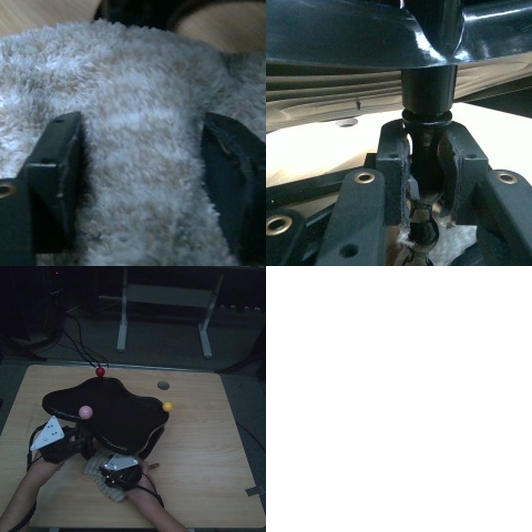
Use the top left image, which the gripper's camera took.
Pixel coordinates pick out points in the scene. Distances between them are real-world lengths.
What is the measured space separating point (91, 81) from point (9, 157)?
0.043m

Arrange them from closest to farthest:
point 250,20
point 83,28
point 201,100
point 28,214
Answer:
point 28,214, point 201,100, point 83,28, point 250,20

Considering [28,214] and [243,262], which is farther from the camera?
[243,262]

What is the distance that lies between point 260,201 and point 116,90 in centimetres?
6.2

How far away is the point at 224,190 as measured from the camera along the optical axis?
85mm

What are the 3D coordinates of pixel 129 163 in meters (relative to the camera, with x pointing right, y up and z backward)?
(-0.001, -0.009, -0.093)

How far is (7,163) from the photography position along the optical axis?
0.312ft

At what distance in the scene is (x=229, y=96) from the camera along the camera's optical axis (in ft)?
0.425

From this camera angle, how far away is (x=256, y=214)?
7.5 centimetres

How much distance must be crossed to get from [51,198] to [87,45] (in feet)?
0.266

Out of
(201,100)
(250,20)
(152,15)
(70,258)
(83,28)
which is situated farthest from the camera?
(250,20)

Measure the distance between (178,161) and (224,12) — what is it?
158 mm

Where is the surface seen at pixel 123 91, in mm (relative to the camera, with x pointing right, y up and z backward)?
(-4, 15, -114)

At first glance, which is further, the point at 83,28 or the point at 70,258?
the point at 83,28

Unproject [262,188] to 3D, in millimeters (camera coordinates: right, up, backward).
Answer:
(29, -12, -73)

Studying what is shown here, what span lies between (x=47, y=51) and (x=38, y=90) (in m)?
0.022

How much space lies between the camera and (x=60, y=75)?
12.3 cm

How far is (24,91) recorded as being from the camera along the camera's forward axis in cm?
11.4

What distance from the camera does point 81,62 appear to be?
5.00 inches

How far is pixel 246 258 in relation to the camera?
80mm

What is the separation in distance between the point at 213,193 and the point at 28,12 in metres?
0.142

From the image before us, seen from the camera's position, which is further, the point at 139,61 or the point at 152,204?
the point at 139,61

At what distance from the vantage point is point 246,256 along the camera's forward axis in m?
0.080
